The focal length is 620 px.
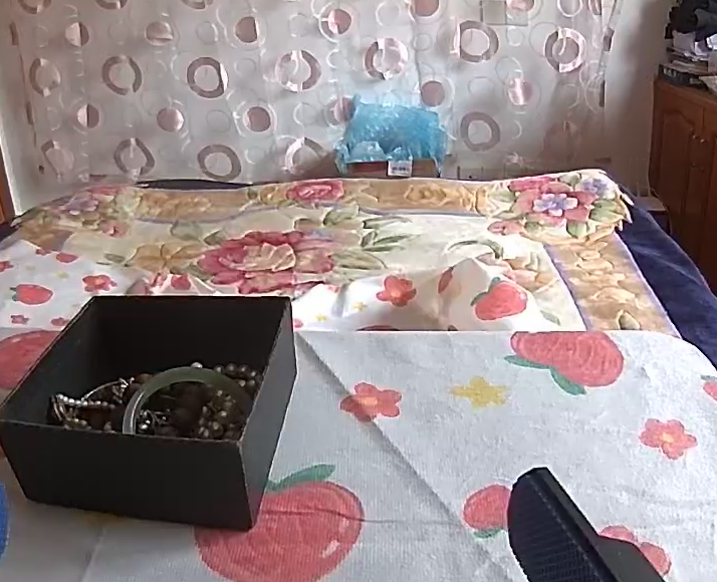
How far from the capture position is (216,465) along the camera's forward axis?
0.249 meters

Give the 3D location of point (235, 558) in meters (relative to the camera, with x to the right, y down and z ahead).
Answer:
(-0.052, 0.120, 0.255)

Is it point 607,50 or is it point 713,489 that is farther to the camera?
point 607,50

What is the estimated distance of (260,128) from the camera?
2.130 m

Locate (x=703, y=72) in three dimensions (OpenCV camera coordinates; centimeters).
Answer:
(118.7, -72.1, 175.9)

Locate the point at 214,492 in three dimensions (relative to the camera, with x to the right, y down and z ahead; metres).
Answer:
(-0.062, 0.089, 0.257)

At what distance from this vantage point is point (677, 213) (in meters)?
1.927

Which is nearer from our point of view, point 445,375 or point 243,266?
point 445,375

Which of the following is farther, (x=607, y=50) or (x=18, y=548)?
(x=607, y=50)

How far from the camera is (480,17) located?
1.938 metres

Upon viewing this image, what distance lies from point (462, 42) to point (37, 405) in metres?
2.002

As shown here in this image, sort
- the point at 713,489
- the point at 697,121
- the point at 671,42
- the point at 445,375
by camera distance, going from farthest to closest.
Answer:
the point at 671,42 → the point at 697,121 → the point at 445,375 → the point at 713,489

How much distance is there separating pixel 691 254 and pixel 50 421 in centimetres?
200.3

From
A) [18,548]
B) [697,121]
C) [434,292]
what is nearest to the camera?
[18,548]

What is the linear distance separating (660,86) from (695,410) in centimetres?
201.8

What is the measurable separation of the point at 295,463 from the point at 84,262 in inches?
39.25

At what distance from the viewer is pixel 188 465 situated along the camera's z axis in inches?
9.84

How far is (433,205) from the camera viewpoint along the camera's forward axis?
1396 millimetres

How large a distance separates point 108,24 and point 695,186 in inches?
81.96

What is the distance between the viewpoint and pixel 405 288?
105.0 centimetres

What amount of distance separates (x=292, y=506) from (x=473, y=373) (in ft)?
0.486

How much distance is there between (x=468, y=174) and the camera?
2.143 m

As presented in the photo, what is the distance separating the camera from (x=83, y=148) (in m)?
2.148
